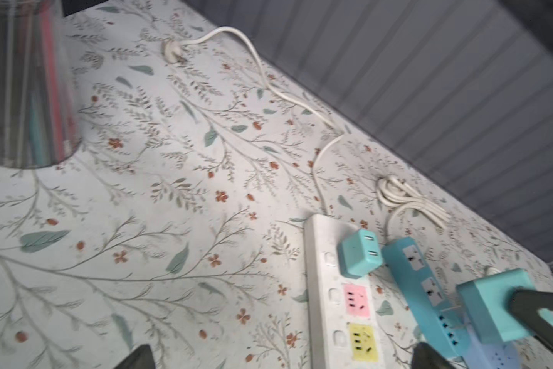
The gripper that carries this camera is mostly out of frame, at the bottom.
**Question:** Where is the strip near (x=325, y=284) left-right relative to the gripper fingers, and how far, in millimeters? Reply in plain English.
**Answer:** 51 millimetres to the right to line up with the strip.

